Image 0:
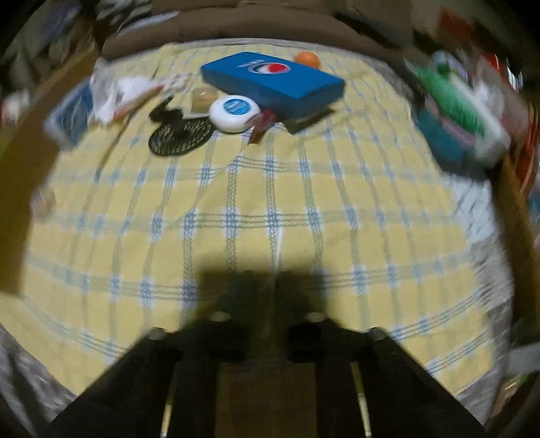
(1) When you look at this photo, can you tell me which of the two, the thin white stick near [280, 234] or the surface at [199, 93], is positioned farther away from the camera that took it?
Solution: surface at [199, 93]
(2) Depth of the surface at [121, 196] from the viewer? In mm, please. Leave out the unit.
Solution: 138
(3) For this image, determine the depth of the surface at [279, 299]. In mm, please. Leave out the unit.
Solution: 118
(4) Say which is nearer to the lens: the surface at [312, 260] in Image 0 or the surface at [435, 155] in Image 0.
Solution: surface at [312, 260] in Image 0
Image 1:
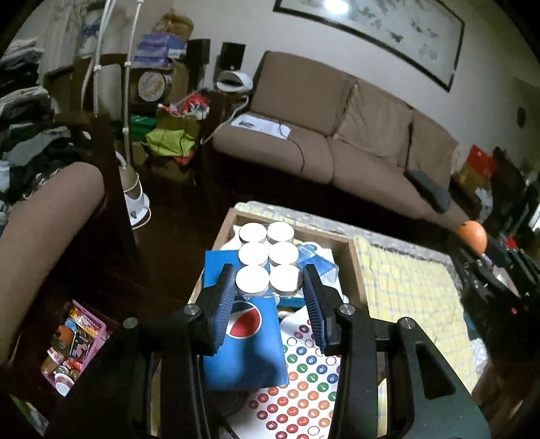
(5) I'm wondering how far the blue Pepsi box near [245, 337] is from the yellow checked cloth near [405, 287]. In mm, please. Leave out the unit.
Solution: 441
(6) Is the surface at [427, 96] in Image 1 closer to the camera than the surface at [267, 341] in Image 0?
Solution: no
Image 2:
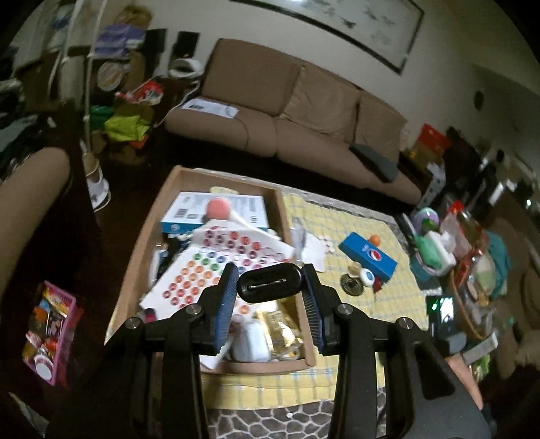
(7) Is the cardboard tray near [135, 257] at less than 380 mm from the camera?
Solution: yes
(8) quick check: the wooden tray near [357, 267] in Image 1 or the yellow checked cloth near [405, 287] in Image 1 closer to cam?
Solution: wooden tray
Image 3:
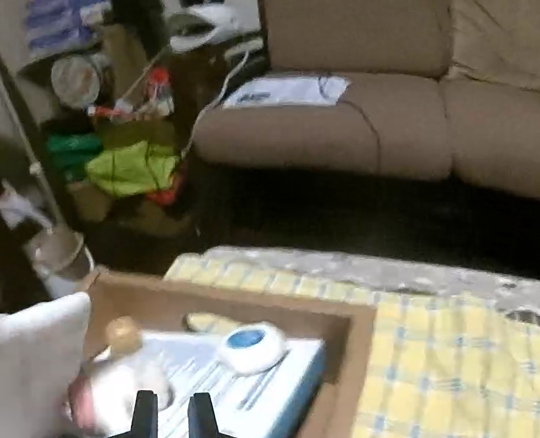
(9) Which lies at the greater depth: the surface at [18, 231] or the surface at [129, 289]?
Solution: surface at [18, 231]
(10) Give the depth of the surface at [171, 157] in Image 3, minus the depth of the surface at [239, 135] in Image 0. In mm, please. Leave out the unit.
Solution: 986
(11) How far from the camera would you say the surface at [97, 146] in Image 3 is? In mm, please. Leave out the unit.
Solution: 1300
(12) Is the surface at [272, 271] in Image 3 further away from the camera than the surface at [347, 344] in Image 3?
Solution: yes
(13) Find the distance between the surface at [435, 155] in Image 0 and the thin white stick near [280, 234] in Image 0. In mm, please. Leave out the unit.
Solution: 238
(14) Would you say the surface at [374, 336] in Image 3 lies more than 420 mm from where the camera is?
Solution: no
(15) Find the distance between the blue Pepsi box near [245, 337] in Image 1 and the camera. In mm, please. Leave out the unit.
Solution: 170
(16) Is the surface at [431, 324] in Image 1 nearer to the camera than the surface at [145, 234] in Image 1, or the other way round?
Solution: surface at [431, 324] in Image 1
